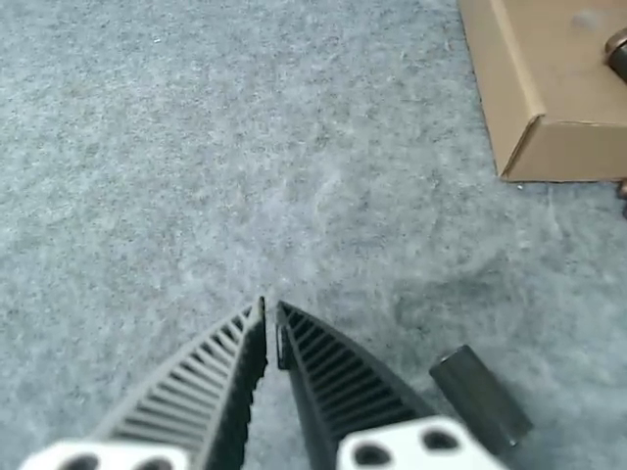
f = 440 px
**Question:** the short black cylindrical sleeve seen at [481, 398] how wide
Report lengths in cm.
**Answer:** 1.8 centimeters.

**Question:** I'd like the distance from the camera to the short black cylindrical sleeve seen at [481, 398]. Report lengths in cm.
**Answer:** 15.2 centimeters.

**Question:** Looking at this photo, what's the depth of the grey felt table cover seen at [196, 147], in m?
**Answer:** 0.218 meters.

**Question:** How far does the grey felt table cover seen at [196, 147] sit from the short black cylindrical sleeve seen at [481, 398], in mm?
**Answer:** 166 millimeters.

